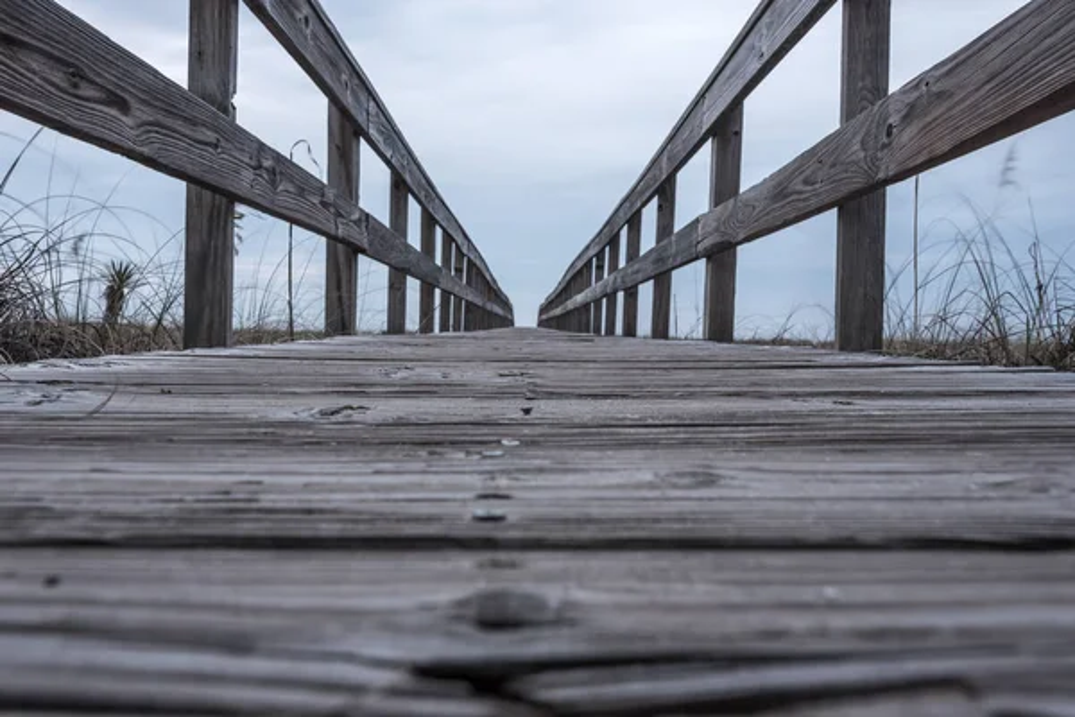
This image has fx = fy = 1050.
The knot in wood at (507, 610) lies at roughly 18.7 centimetres from the camera.
